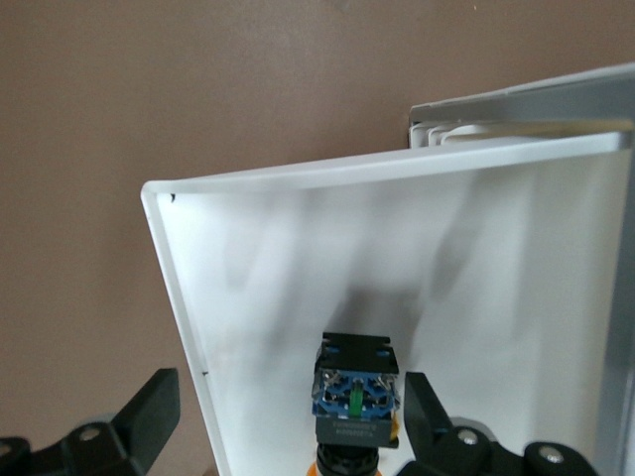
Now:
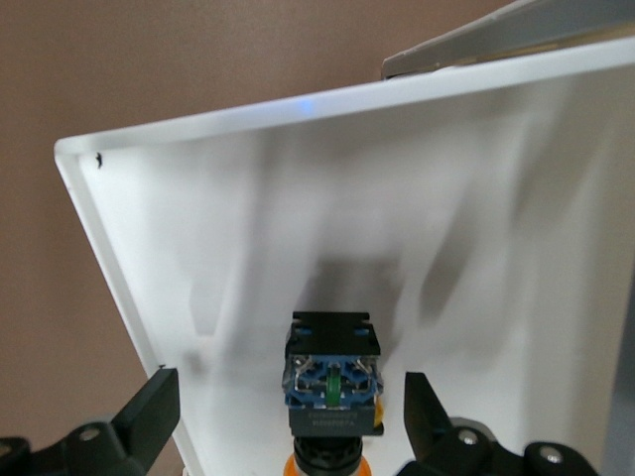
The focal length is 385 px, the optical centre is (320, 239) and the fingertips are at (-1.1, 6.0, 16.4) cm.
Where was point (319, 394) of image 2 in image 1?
[343, 405]
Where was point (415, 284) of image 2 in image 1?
[432, 314]
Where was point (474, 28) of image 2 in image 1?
[490, 98]
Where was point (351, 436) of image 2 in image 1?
[369, 447]
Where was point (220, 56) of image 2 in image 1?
[264, 98]
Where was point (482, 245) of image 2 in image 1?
[493, 277]
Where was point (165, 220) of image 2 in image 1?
[223, 248]
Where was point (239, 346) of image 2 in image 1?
[275, 359]
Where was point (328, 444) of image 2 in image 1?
[349, 453]
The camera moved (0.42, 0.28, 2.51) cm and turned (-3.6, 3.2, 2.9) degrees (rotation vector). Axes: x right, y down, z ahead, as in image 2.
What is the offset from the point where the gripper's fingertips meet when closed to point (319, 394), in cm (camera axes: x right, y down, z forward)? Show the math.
In image 1: (343, 405)
Lens distortion: small
With the camera's turn undone = (343, 405) rotated by (3.6, -3.2, -2.9) degrees = (329, 376)
Parallax in y = 376 - 394 = -18 px
Pixels from centre = 376 - 239 = 137 px
Depth = (focal length × move down - pixels from centre × move ahead) / parallax = (385 × 0.28 - 137 × 2.51) / (-18) = (107.8 - 343.87) / (-18) = -236.07 / (-18) = 13.1 cm
Right of the camera = (x - centre x) × depth / focal length = (319 - 320) × 13.1 / 385 = 0.0 cm
Down from the camera = (y - centre y) × depth / focal length = (394 - 239) × 13.1 / 385 = 5.3 cm
Offset = (right, down, depth) - fingertips = (0.0, 5.3, 13.1) - (-1.1, 6.0, 16.4) = (1.1, -0.7, -3.3) cm
If I closed now, would that point be between the fingertips? maybe
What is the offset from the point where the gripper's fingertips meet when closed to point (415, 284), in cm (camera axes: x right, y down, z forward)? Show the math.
In image 1: (432, 314)
Lens distortion: small
With the camera's turn undone = (432, 314) rotated by (3.6, -3.2, -2.9) degrees = (411, 283)
Parallax in x = 411 - 415 = -4 px, too small to triangulate
Estimated depth ≈ 15.4 cm
Right of the camera = (x - centre x) × depth / focal length = (415 - 320) × 15.4 / 385 = 3.8 cm
Down from the camera = (y - centre y) × depth / focal length = (284 - 239) × 15.4 / 385 = 1.8 cm
Offset = (right, down, depth) - fingertips = (3.8, 1.8, 15.4) - (-1.1, 6.0, 16.4) = (4.9, -4.2, -1.0) cm
If I closed now, would that point be between the fingertips? no
